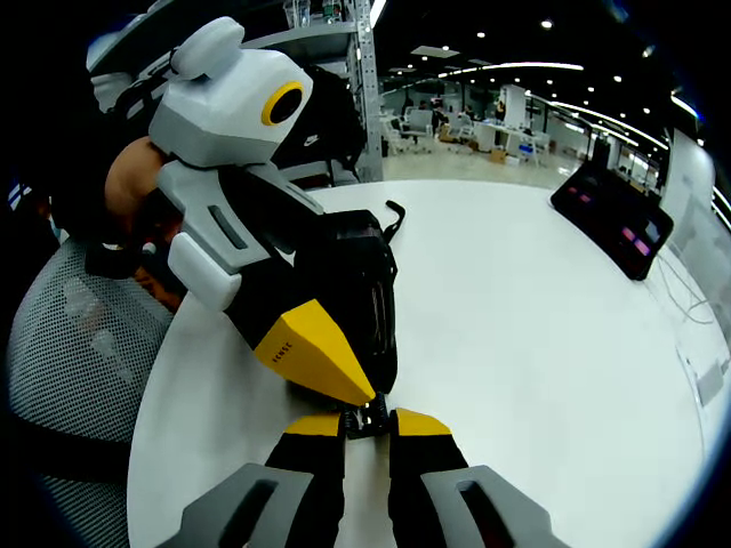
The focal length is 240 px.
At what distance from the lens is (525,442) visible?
0.328 ft

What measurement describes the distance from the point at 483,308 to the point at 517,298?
3.9 centimetres

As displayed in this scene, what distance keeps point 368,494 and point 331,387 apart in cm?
6.7

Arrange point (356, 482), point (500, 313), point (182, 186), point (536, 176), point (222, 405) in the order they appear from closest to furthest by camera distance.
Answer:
1. point (182, 186)
2. point (356, 482)
3. point (222, 405)
4. point (500, 313)
5. point (536, 176)

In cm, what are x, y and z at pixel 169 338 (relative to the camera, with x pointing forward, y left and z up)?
(17.6, 19.7, -4.7)

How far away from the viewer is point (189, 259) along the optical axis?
0.068 meters

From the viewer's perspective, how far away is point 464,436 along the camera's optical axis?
0.112 m

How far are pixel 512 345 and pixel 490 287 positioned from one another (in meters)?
0.061

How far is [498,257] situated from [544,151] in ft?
16.293

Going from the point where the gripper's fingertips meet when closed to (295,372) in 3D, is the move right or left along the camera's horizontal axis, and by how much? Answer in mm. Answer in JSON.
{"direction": "left", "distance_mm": 33}

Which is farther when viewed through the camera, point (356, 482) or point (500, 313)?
point (500, 313)

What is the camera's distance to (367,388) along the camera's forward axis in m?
0.099

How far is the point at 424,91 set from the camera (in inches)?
144.98

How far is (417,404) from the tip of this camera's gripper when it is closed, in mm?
26

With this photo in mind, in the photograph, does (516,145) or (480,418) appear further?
(516,145)

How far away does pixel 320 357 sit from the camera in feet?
0.282

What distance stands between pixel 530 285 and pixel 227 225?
0.237 metres

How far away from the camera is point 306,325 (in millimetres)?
84

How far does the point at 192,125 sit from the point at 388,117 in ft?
14.680

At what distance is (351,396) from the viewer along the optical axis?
0.097m

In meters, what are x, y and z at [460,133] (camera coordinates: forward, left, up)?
(3.478, -1.672, 2.879)

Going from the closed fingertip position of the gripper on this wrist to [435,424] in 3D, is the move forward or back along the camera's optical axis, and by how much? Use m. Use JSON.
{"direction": "back", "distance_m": 0.042}

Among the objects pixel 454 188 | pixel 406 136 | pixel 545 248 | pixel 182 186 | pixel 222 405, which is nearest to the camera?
pixel 182 186

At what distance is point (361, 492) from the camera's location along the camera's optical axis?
0.094 meters

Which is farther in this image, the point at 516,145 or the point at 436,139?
the point at 436,139

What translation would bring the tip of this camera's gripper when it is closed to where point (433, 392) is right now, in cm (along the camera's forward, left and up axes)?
(1.0, -3.5, 0.0)

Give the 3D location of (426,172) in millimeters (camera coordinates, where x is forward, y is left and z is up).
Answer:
(2468, -659, 1350)
